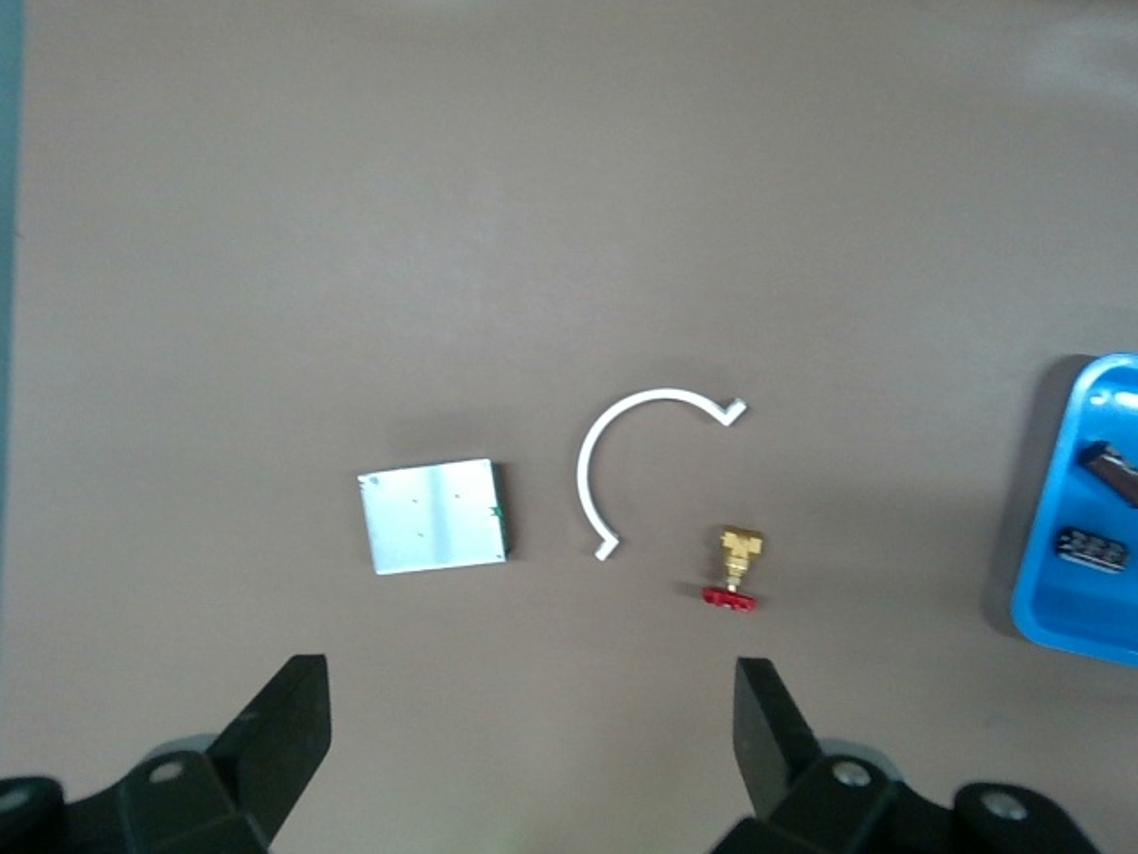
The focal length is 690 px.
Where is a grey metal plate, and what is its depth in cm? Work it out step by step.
Location: (432, 516)
Endpoints: (367, 526), (501, 509)
Size in the image = sqrt((501 - 367)^2 + (526 - 509)^2) = 135 px
Physical size ≈ 13.3 cm
Distance from the camera = focal length * physical size / size in the image = 690 * 13.3 / 135 = 68.0 cm
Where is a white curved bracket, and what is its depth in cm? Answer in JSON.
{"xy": [724, 413], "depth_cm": 63.1}
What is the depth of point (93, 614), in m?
0.75
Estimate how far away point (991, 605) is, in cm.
63.8
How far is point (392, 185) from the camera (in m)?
0.67
